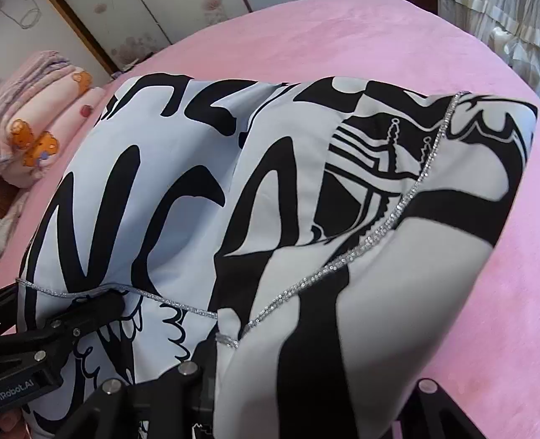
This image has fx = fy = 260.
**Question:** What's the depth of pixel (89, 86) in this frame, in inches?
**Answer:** It's 40.0 in away.

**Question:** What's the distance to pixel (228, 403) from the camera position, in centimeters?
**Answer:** The depth is 5.4 cm.

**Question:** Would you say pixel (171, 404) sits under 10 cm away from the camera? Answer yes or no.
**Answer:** yes

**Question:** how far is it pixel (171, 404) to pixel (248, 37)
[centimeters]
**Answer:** I get 72.0 cm.

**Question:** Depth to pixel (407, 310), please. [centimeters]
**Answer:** Its depth is about 4.9 cm.

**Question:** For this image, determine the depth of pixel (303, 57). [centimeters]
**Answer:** Its depth is about 33.6 cm.

